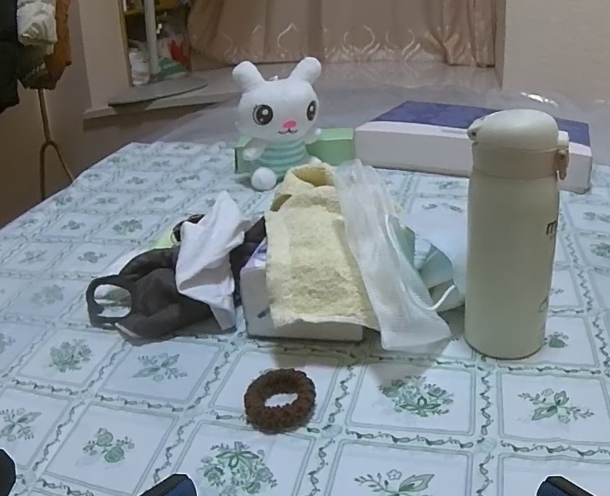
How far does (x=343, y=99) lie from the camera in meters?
1.309

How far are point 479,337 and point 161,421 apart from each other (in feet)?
0.791

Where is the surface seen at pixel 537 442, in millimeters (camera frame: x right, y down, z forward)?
(144, 117, 289)

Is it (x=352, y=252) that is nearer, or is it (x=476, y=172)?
(x=476, y=172)

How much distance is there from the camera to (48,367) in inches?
16.25

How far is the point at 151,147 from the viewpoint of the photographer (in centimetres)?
99.0

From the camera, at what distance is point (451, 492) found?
0.266 m

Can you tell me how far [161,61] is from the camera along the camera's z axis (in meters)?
2.162

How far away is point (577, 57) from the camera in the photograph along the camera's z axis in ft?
4.301

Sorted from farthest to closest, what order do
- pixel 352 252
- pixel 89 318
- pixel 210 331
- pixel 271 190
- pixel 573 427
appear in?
pixel 271 190 > pixel 89 318 > pixel 210 331 > pixel 352 252 > pixel 573 427

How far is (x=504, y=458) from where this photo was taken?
282 mm

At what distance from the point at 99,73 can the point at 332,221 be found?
69.71 inches

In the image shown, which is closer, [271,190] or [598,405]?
[598,405]

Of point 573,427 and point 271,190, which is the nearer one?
point 573,427

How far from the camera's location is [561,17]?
1.281m

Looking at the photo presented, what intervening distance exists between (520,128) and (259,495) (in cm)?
27.8

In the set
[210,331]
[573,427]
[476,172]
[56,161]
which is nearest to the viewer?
[573,427]

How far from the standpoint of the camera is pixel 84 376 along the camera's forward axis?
15.65 inches

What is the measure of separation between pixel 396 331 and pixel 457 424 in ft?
0.241

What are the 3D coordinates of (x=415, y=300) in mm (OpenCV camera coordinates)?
(77, 36, 363)

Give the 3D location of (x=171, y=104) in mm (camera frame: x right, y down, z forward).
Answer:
(-459, -502, 1740)

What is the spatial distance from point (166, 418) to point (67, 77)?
1.799 meters

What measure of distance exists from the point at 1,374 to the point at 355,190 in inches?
13.56
